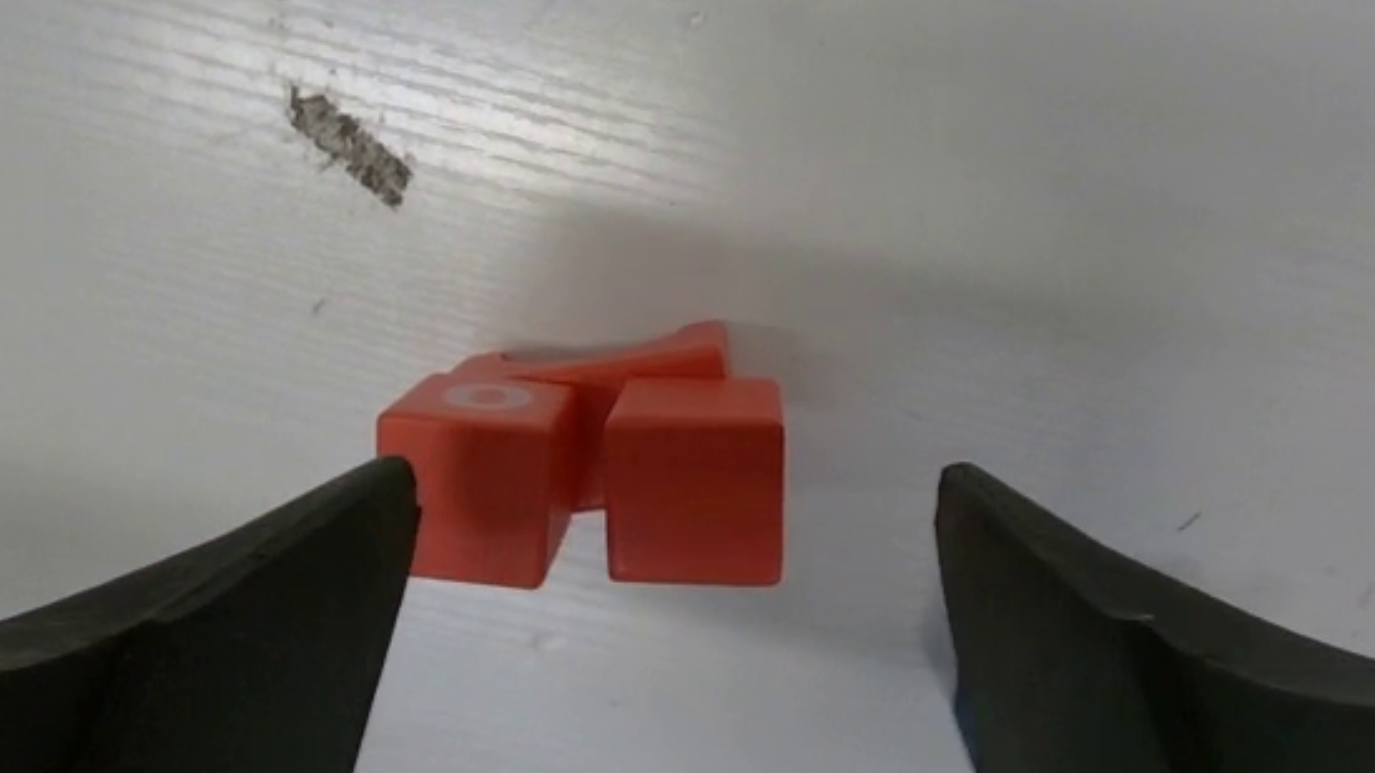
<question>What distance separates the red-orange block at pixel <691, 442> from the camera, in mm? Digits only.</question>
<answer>162</answer>
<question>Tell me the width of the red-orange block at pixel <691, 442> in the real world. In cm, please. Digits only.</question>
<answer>3.0</answer>
